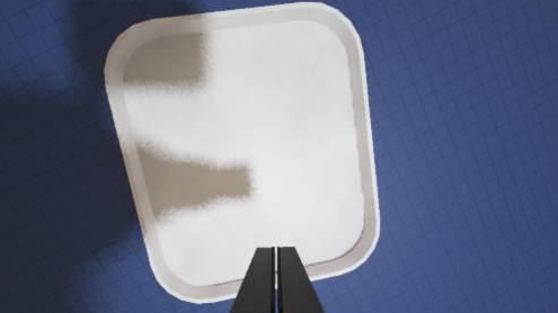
Please say distance from gripper finger tip until the tray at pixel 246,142. A rough figure will do. Write numbers in words.
Answer: one hundred eleven millimetres
Straight-line distance, gripper fingertips to the spot at pixel 424,127? A rough figure will do. Write numbers in words.
Answer: one hundred eighty-nine millimetres
Euclidean distance, fingertips → the spot at pixel 272,227? A rough figure will do. Write numbers in words.
Answer: ninety-nine millimetres
